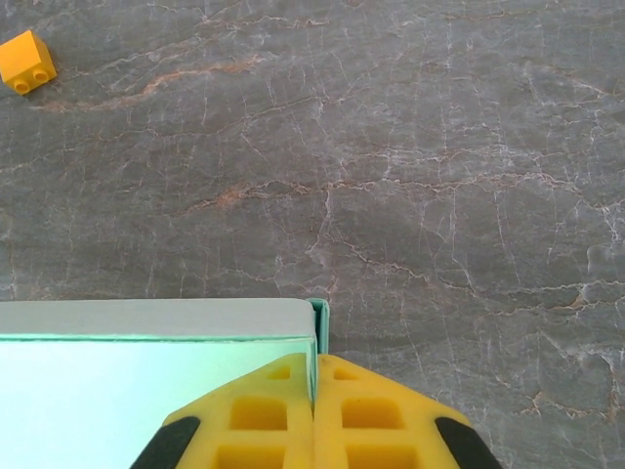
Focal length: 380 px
depth from camera for the tiny orange block near (26, 62)
Use centimeters.
Answer: ~28.0cm
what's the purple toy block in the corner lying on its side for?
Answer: the block is orange-yellow, not purple, and there's no telling why it's there
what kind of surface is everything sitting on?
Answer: it's a dark grey, marble-look surface with pale and rusty veins.
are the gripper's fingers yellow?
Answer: yes, they're yellow
With respect to the gripper, is the tiny orange block near (26, 62) located on the left or on the right?
Answer: Left
Which direction and how far sideways to align the fingertips with the box near (147, 362)? Use centimeters.
Answer: Left: 4.0cm
Find how much the box near (147, 362) is above or below the end effector axis, per the wrist camera. Use centimeters.
Answer: Up: 0.5cm
